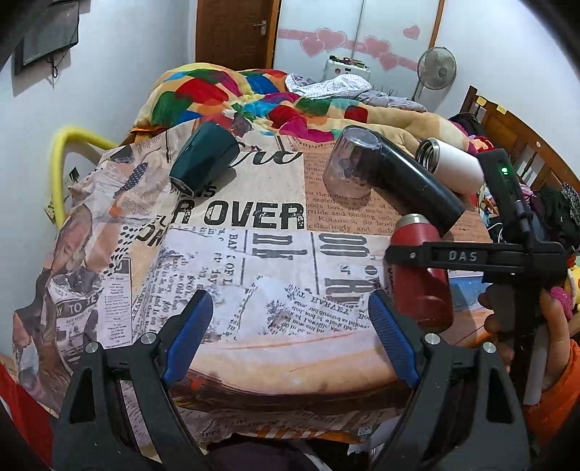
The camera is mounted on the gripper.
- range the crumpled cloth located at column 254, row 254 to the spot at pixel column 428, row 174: 25.9 centimeters.
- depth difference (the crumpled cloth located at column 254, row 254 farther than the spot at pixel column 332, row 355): 5.8 centimeters.
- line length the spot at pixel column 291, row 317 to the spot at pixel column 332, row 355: 5.3 centimeters.
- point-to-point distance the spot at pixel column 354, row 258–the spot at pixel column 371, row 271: 2.5 centimeters.
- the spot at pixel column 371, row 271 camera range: 23.5 centimeters.
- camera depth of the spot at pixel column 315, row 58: 157.4 centimeters.
